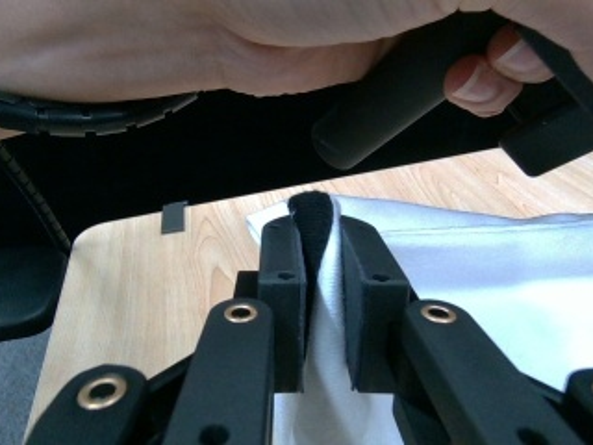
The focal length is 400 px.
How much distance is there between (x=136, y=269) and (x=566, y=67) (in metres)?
0.309

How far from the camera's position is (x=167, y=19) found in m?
0.092

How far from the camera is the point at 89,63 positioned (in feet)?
0.322

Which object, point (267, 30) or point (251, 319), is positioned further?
point (267, 30)

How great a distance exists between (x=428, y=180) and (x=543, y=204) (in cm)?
10.3

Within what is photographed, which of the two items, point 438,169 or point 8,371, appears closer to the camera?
point 438,169

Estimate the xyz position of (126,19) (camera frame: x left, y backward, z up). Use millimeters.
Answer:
(39, -90, 47)

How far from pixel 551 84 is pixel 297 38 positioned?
0.077m

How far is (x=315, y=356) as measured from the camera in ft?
0.286

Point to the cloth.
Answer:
(514, 279)

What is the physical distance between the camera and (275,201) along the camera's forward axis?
396mm

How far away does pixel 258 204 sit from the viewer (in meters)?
0.391

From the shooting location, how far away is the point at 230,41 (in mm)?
100

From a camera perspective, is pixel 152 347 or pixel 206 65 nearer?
pixel 206 65

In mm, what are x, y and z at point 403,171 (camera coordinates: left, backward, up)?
(-112, -434, 54)

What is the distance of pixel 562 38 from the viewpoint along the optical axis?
3.15 inches

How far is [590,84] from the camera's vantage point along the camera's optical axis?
92mm
